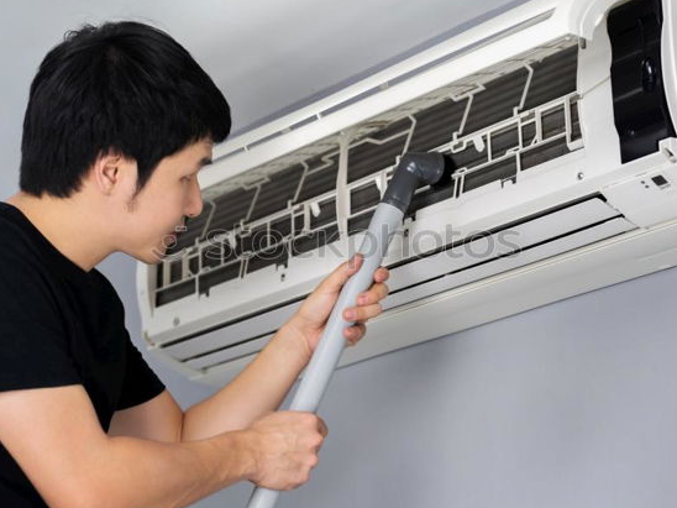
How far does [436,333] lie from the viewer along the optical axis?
6.25 feet

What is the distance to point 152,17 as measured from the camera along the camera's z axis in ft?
6.63

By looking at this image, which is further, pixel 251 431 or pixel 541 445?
pixel 541 445

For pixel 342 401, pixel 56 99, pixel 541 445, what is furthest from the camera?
pixel 342 401

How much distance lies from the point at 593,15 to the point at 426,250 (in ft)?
1.37

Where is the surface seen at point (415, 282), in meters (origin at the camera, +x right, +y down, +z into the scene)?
(0.12, 0.04, 1.78)

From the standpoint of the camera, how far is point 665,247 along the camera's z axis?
1611 mm

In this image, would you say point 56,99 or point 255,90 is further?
point 255,90

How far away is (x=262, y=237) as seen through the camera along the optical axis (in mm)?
1957

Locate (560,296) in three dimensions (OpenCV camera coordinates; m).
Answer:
(0.33, 0.06, 1.76)

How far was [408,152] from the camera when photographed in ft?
5.75

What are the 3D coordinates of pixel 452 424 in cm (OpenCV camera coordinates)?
(18, 27, 185)

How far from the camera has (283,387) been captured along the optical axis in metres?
1.63

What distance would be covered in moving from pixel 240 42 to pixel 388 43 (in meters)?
0.27

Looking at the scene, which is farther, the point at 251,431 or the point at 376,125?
the point at 376,125

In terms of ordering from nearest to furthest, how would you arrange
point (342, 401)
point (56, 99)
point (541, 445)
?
point (56, 99) < point (541, 445) < point (342, 401)

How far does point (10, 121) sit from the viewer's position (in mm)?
2300

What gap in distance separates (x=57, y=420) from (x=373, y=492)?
33.0 inches

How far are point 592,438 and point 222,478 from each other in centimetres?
60

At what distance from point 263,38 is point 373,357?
1.94 feet

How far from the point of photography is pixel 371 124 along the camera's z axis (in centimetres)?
184

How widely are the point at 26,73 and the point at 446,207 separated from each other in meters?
0.91

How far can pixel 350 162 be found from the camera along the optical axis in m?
1.89
